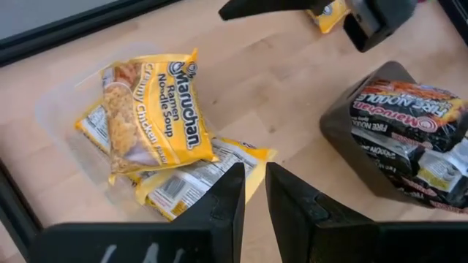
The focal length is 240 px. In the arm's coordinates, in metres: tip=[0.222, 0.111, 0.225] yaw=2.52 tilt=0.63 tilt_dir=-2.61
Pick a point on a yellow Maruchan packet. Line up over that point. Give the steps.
Yellow Maruchan packet: at (158, 134)
Where the gripper would land: (206, 181)
Gap right in the picture ≈ -0.051 m
Gap up in the picture ≈ 0.049 m
Picture right, in the arm's axes = (cos(yaw), sin(yaw)) = (cos(2.52), sin(2.52)) = (-0.813, 0.582)
Picture up, in the arm's axes = (-sin(yaw), cos(yaw)) = (-0.582, -0.813)
Move = gap right × picture right + gap up × picture up = -0.051 × (-0.813, 0.582) + 0.049 × (-0.582, -0.813) = (0.013, -0.070) m
Target = tip + move = (0.222, 0.111) + (0.013, -0.070) = (0.235, 0.041) m
Distance to move = √(0.013² + (-0.070)²) = 0.071 m
Lined up before moving (within 0.02 m)? 0.071 ≥ 0.02, so no
